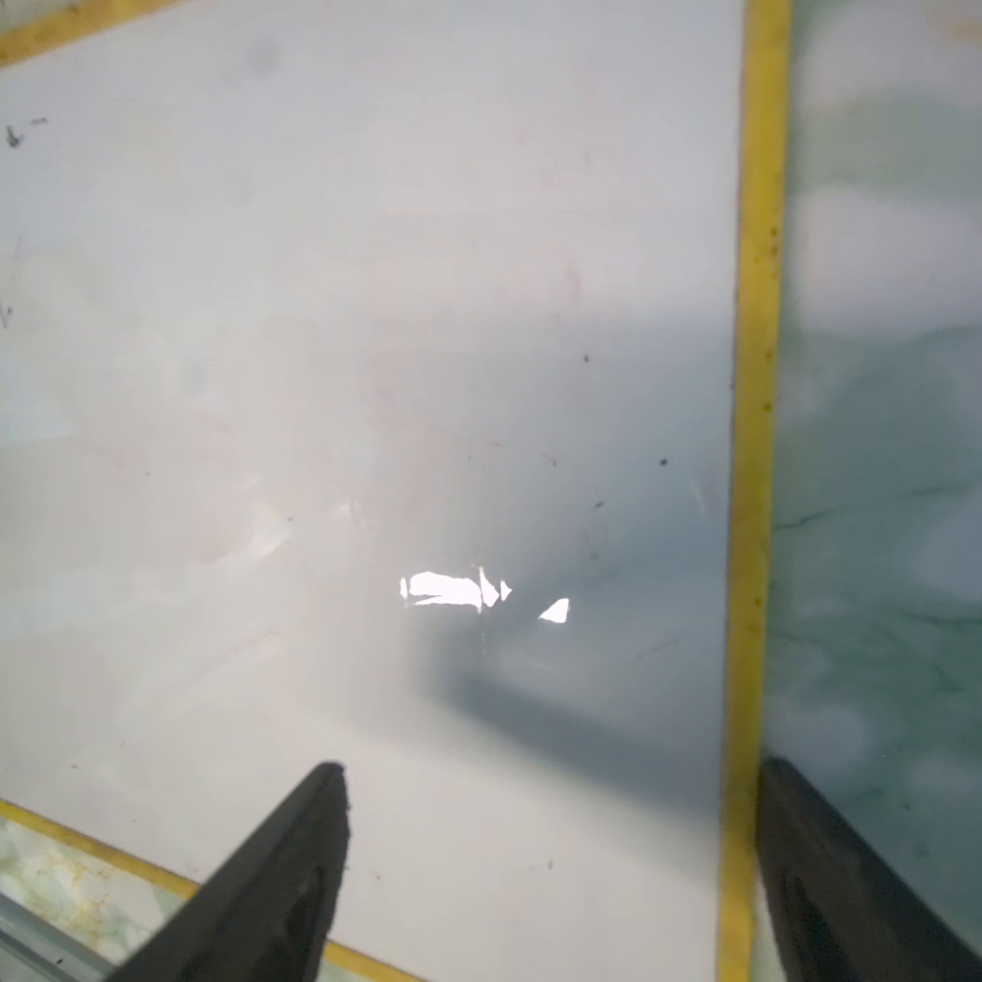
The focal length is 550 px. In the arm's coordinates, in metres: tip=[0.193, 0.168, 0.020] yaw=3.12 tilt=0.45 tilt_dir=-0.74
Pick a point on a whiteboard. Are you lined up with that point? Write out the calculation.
Whiteboard: at (268, 291)
Where the gripper would land: (563, 737)
Offset right in the image ≈ -0.065 m
Offset up in the image ≈ 0.083 m
Image right, in the arm's axes = (cos(yaw), sin(yaw)) = (cos(3.12), sin(3.12)) = (-1.000, 0.022)
Image up, in the arm's axes = (-sin(yaw), cos(yaw)) = (-0.022, -1.000)
Move = offset right * image right + offset up * image up = -0.065 * (-1.000, 0.022) + 0.083 * (-0.022, -1.000) = (0.063, -0.084) m
Goal = tip + move = (0.193, 0.168) + (0.063, -0.084) = (0.256, 0.084) m
Distance to move = sqrt(0.063^2 + (-0.084)^2) = 0.105 m
Lined up (within 0.02 m)? 0.105 >= 0.02, so no
